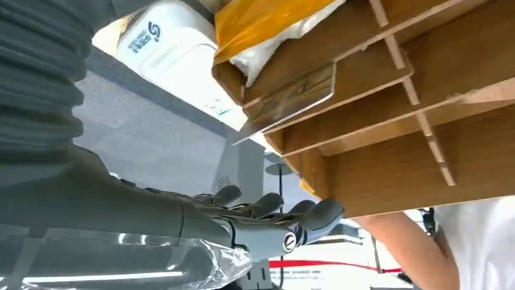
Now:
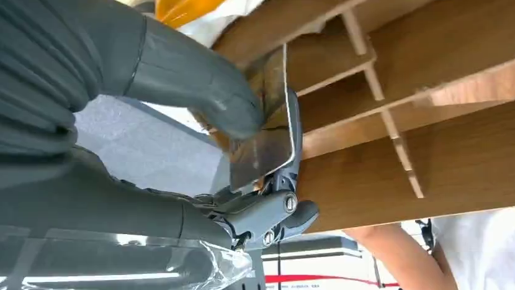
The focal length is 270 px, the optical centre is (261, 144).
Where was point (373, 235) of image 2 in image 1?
[378, 221]
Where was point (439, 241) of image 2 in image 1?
[442, 227]
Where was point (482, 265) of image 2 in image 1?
[483, 250]
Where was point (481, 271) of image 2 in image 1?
[482, 255]
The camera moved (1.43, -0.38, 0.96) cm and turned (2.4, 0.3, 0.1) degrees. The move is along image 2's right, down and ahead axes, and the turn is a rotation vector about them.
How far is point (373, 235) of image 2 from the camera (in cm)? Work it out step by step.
Same point in image 1: (378, 221)
Lens distortion: small
Without the rotation = (378, 221) rotated by (-2.4, -0.3, -0.1) degrees = (378, 233)
Shift in x = 378 - 373 = 5 px, too small to triangulate
Depth ~ 64.0 cm
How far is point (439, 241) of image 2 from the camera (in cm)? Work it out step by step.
Same point in image 1: (442, 227)
Lens distortion: small
Without the rotation = (442, 227) rotated by (-2.4, -0.3, -0.1) degrees = (443, 239)
Shift in x = 443 - 439 = 4 px, too small to triangulate
Depth ~ 69.9 cm
